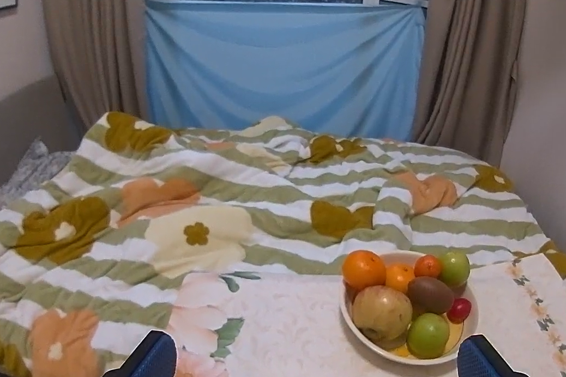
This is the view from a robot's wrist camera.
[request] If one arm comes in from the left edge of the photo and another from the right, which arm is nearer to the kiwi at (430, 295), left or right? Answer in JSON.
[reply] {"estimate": "right"}
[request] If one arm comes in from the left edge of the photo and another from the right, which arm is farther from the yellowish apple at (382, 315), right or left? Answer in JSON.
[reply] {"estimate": "left"}
